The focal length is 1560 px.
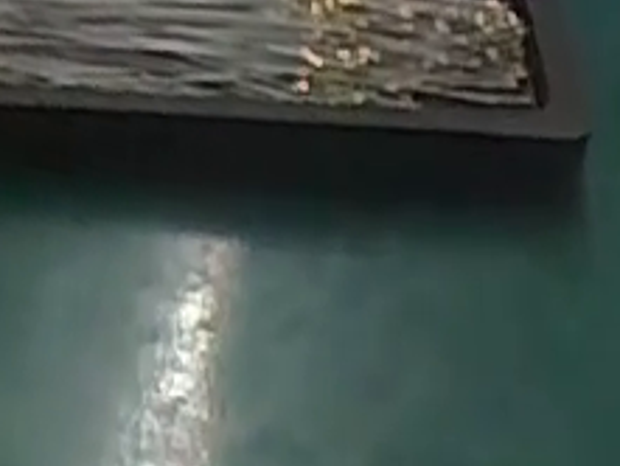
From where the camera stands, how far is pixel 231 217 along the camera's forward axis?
42.5cm

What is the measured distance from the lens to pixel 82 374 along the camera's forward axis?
1.218 feet

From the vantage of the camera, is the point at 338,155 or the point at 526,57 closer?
the point at 338,155

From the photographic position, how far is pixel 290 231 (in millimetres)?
424

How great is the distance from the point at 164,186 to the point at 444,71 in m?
0.10

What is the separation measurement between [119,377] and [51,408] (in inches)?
0.71

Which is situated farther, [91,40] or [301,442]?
[91,40]

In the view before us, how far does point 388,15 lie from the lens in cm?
47.3

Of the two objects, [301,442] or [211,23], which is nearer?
[301,442]

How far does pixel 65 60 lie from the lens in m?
0.44

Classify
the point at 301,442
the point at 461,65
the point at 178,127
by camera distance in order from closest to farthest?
1. the point at 301,442
2. the point at 178,127
3. the point at 461,65

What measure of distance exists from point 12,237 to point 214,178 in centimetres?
5.6

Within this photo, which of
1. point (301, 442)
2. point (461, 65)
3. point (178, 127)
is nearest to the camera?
point (301, 442)

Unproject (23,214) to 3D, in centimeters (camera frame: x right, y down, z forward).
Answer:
(-7.6, -0.5, 41.1)

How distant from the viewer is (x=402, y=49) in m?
0.46

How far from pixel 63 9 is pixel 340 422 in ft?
0.53

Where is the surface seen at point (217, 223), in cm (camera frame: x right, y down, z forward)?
(-2.5, -0.3, 42.5)

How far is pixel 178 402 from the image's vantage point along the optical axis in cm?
36.5

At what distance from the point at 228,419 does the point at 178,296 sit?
4.2 cm

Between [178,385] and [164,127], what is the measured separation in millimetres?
79

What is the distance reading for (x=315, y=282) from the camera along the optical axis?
40.4 cm

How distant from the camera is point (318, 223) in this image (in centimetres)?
42.7

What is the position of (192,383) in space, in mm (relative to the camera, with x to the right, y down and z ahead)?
(-28, 36, 369)
